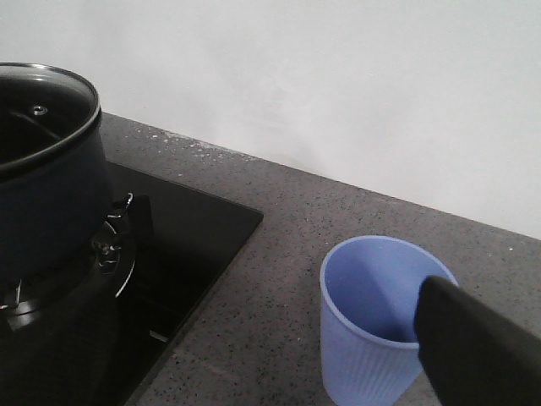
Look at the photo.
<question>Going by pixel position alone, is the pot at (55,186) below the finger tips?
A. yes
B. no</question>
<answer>B. no</answer>
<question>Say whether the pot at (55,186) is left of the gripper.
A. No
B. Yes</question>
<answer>B. Yes</answer>
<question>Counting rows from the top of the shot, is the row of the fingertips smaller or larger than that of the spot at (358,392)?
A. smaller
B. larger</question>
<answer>A. smaller</answer>
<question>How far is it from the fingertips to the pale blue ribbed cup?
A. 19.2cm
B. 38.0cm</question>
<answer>A. 19.2cm</answer>
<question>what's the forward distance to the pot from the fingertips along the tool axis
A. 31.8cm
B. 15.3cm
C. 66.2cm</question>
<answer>B. 15.3cm</answer>
